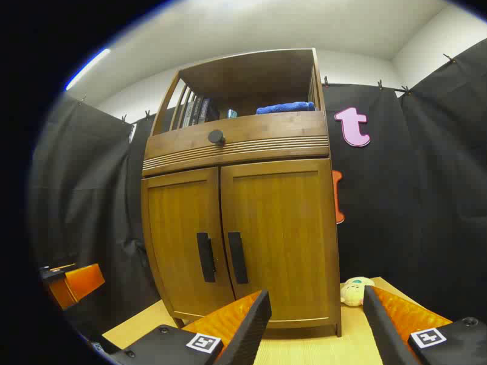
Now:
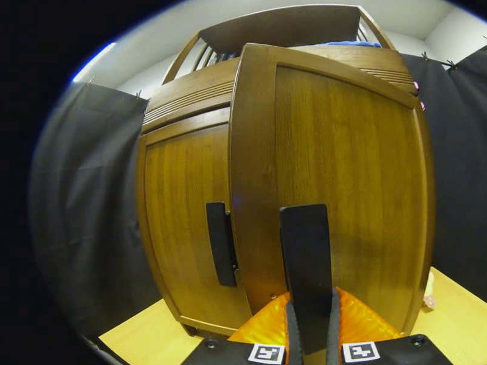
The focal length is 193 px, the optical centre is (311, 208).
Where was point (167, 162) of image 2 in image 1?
[166, 202]
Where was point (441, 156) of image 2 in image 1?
[384, 181]
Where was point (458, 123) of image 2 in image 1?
[402, 150]
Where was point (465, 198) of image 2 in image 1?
[408, 215]
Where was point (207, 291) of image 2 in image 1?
[195, 288]
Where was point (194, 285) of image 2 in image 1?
[186, 284]
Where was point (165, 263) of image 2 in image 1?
[165, 270]
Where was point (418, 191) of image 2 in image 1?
[321, 223]
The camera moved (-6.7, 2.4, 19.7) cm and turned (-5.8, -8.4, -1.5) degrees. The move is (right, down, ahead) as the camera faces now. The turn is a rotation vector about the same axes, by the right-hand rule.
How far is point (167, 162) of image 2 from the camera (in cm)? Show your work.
Match in image 1: (166, 202)
Lens distortion: too large to triangulate
Depth ~ 26.3 cm
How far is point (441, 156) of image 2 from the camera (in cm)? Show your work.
Match in image 1: (384, 181)
Lens distortion: too large to triangulate
Depth ~ 79.6 cm
